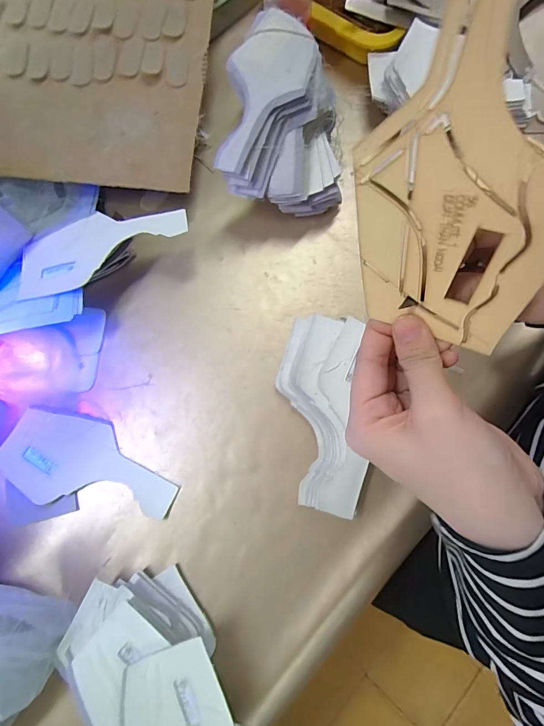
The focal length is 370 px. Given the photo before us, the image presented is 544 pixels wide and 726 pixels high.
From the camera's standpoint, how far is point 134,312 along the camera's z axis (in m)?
0.38

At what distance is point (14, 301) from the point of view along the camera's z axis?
1.146ft

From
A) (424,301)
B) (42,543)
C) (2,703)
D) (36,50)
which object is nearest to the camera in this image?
(424,301)

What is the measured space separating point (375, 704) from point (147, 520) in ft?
3.02

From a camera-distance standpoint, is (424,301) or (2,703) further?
(2,703)

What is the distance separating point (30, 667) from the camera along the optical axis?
0.27m

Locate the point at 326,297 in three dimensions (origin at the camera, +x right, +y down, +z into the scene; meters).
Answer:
(0.056, -0.067, 0.383)

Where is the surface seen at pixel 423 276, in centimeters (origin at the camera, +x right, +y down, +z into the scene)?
(7.2, -4.1, 17.8)

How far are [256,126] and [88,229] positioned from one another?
18.6 centimetres

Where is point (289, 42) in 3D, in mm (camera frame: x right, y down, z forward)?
(16, -299, 347)

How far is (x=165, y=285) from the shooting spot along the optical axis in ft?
1.28

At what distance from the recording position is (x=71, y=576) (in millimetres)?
322

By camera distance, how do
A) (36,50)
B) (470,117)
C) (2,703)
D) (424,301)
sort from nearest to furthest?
(470,117), (424,301), (2,703), (36,50)

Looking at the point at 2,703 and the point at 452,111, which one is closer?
the point at 452,111

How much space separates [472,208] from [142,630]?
1.146ft

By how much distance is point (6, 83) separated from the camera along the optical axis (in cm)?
39.8

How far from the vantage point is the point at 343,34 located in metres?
0.42

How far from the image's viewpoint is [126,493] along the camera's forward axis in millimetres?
339

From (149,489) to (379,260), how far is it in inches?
11.14

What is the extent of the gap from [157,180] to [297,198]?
0.474ft

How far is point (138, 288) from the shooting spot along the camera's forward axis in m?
0.39

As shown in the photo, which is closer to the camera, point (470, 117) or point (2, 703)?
point (470, 117)

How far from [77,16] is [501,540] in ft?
1.97
